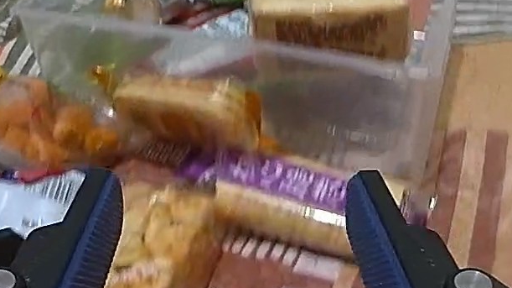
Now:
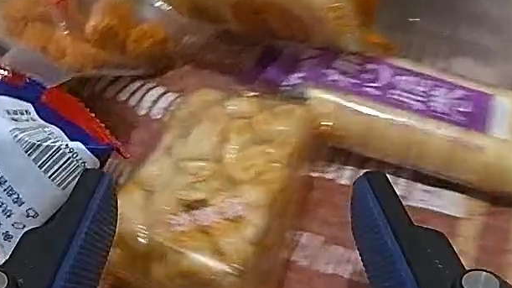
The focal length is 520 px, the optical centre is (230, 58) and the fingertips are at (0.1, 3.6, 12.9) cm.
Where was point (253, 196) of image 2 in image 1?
[164, 263]
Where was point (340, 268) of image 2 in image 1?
out of view
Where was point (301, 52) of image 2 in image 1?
[215, 151]
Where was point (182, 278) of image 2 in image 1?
out of view
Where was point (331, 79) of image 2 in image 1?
[235, 174]
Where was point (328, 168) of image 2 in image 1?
[234, 243]
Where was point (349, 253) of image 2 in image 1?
out of view
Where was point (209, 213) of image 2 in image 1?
[132, 274]
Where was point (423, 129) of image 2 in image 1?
[304, 215]
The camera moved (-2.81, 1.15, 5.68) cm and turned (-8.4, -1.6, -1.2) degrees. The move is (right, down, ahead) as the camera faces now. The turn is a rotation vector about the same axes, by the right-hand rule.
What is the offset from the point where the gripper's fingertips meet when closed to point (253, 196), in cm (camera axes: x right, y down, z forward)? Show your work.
Match in image 1: (164, 263)
Lens distortion: too large to triangulate
Depth ≈ 14.1 cm
Right of the camera = (x - centre x) * depth / focal length = (253 - 230) * 14.1 / 520 = 0.6 cm
Down from the camera = (y - centre y) * depth / focal length = (196 - 58) * 14.1 / 520 = 3.7 cm
Offset = (right, down, depth) - fingertips = (0.6, 3.7, 14.1) - (0.1, 3.6, 12.9) = (0.5, 0.1, 1.2) cm
Would closing now pinch that exact spot? maybe
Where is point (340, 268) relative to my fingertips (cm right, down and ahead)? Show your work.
Match in image 1: out of view, so can't triangulate
Depth ≈ 14.6 cm
Right of the camera ≈ 3.3 cm
Down from the camera ≈ 6.4 cm
Offset = (right, down, depth) - fingertips = (3.3, 6.4, 14.6) - (0.1, 3.6, 12.9) = (3.2, 2.8, 1.7) cm
Would closing now pinch that exact spot? no
